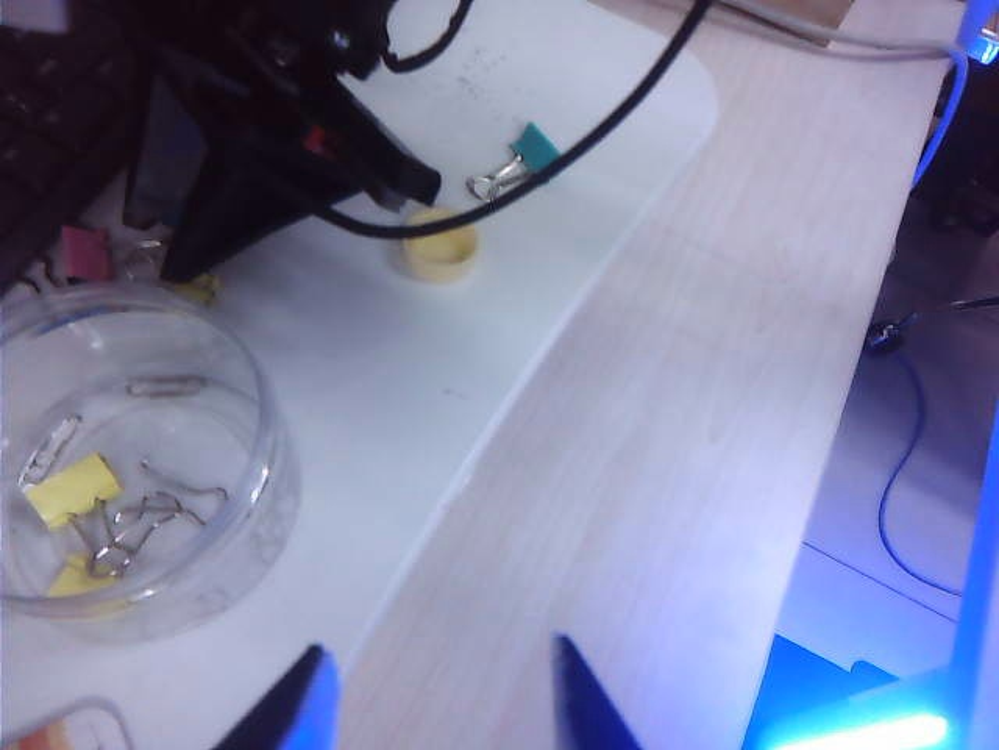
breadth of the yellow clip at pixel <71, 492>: 18 millimeters
